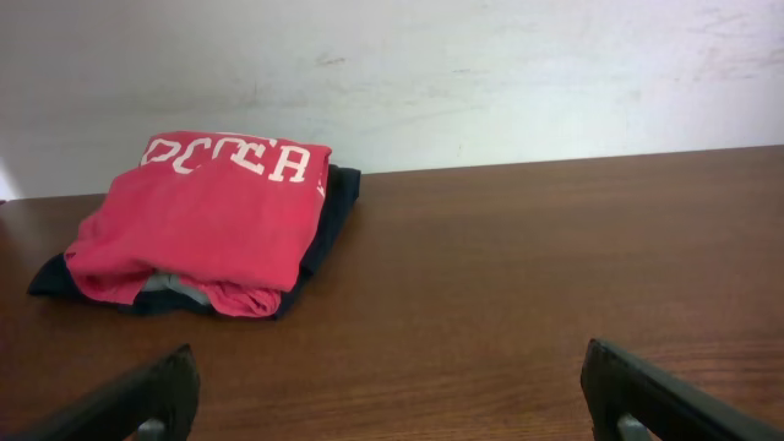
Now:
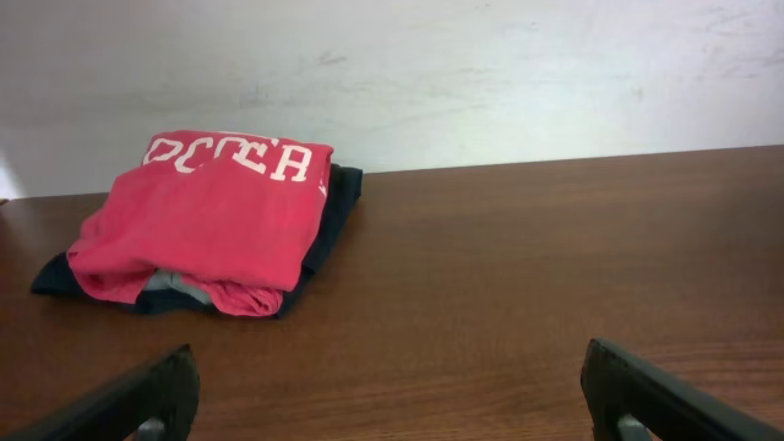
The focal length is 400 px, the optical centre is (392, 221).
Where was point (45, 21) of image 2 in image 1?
[44, 22]
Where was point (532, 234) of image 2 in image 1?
[530, 235]
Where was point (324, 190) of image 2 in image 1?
[322, 191]
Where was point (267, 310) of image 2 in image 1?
[265, 311]
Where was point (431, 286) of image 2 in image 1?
[430, 286]
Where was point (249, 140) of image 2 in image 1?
[247, 141]
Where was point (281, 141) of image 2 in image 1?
[279, 142]
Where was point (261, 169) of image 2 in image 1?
[259, 170]
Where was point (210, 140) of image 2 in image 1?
[208, 141]
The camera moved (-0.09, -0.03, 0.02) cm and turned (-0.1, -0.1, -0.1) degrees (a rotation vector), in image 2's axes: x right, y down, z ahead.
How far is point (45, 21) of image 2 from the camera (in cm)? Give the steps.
Same point in image 1: (44, 22)
Lens distortion: small
Corrected for the turn = (44, 22) rotated by (0.1, 0.1, 0.1) degrees = (45, 21)
Parallax in x = 45 − 45 = 0 px, too small to triangulate
Depth by eye ≈ 49.8 cm
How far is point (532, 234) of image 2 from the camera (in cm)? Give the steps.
Same point in image 1: (530, 235)
Lens distortion: small
Corrected for the turn = (530, 235) rotated by (0.1, 0.1, 0.1) degrees = (531, 235)
Parallax in x = 531 − 532 = -1 px, too small to triangulate
Depth by eye ≈ 45.4 cm
